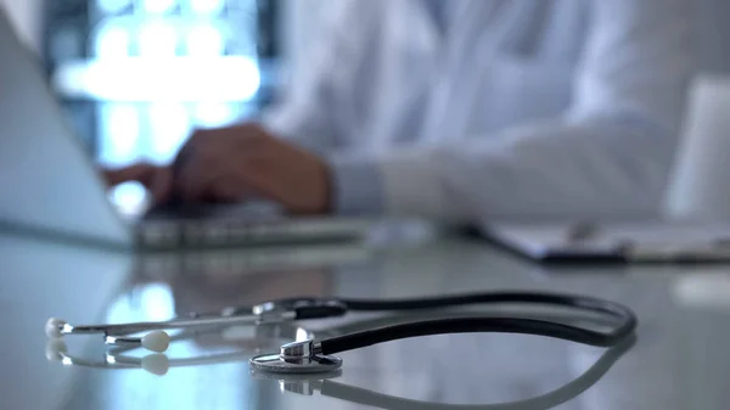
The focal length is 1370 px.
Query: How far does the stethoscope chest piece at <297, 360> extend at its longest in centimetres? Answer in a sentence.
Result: The length of the stethoscope chest piece at <297, 360> is about 4.4 centimetres.
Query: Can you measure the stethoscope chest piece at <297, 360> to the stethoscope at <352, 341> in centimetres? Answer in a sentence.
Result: distance from the stethoscope chest piece at <297, 360> to the stethoscope at <352, 341> is roughly 2.9 centimetres
